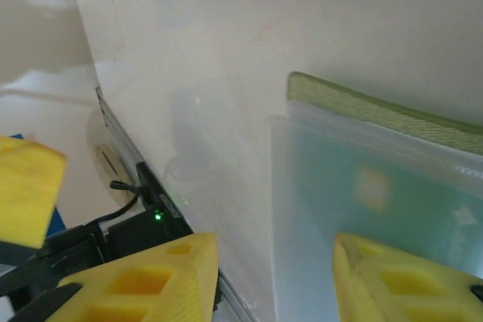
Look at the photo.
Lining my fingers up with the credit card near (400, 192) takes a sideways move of 0.035 metres right.
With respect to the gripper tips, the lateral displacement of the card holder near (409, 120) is 0.033 metres right.
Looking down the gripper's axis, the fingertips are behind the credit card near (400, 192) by 0.007 metres.
